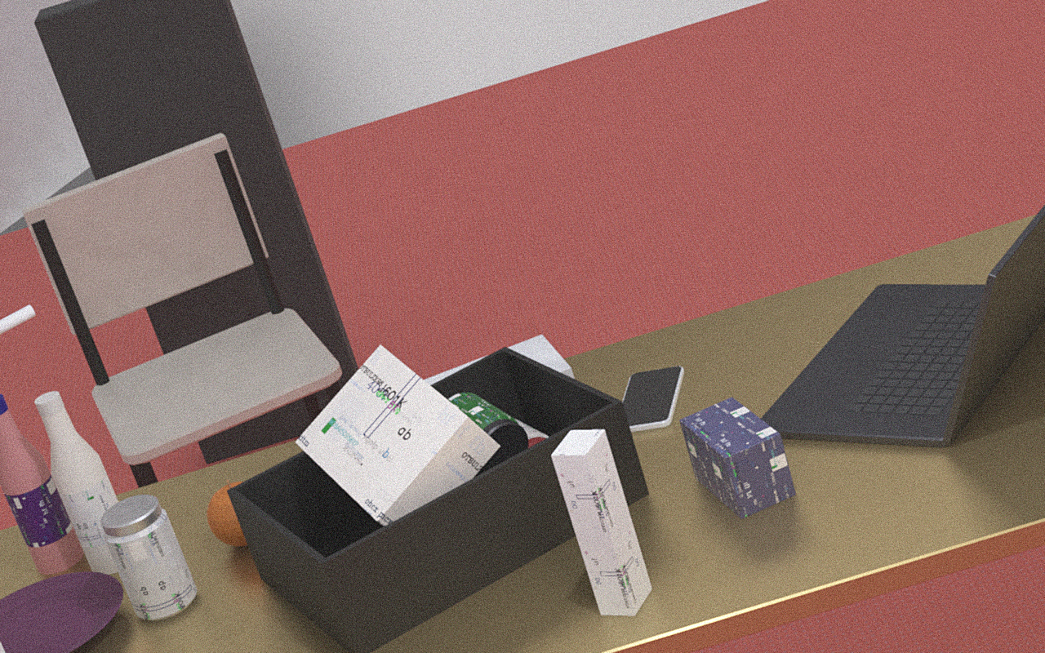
Out of point <953, 538> and the phone at <652, 397>, which is closer in? Tell me briefly. Answer: Point <953, 538>.
If I drew a straight line from the box at <602, 521> to the phone at <652, 397>, how long would it be? Tell me briefly. Answer: About 0.47 m, straight-line.
Estimate how far point <177, 573> lies from the laptop at <918, 357> in the physical scene. Tell me briefly. Answer: Just about 0.88 m.
Which one is more distant from the lens: the laptop at <918, 357> or the box at <602, 521>? Tell me briefly. Answer: Farther: the laptop
From where this photo was taken, how far away is point <24, 646>? Tell me briefly. Answer: It's about 2.36 m away.
Which sits further from the lens, point <113, 111> or point <853, 281>? Tell me briefly. Answer: Point <113, 111> is further.
